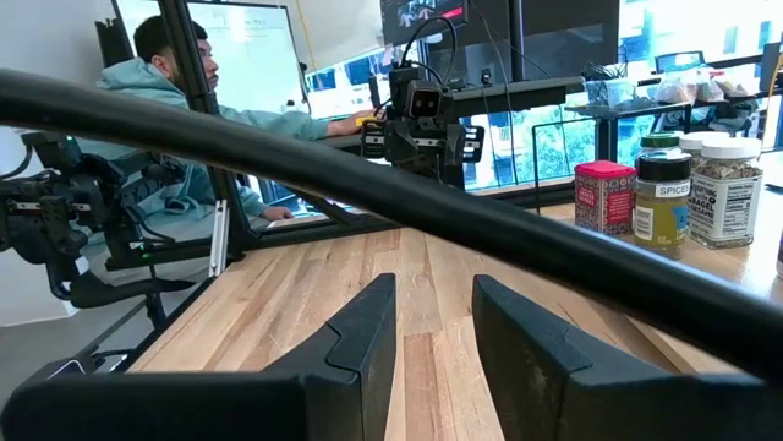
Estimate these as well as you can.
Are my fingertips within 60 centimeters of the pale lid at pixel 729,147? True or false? True.
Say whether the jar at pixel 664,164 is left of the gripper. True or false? False.
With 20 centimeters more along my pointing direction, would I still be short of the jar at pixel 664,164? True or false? True.
